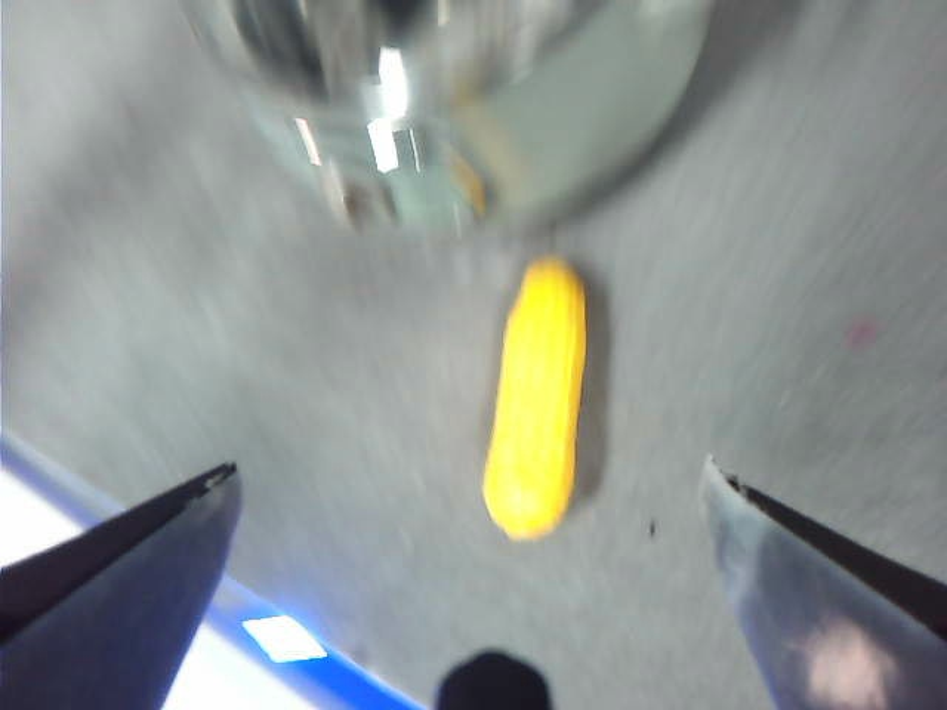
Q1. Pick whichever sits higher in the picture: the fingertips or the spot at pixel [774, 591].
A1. the fingertips

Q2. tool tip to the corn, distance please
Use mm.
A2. 189 mm

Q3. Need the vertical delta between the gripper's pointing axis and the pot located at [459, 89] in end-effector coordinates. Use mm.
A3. up: 74 mm

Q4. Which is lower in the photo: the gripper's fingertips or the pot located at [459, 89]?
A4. the gripper's fingertips

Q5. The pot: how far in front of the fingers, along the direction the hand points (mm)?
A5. 165 mm

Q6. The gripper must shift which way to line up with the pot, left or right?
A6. left

